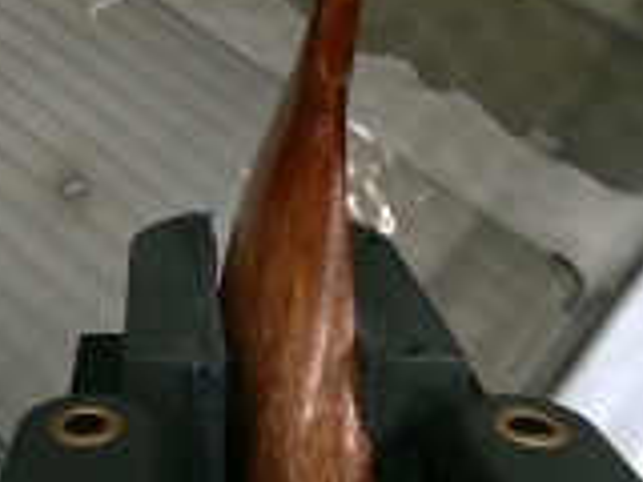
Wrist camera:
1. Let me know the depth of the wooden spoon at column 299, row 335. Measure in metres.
Measured from the camera, the wooden spoon at column 299, row 335 is 0.08 metres away.
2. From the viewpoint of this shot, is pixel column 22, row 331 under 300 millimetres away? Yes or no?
yes
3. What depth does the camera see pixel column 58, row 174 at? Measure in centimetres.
Measured from the camera, pixel column 58, row 174 is 25 centimetres away.
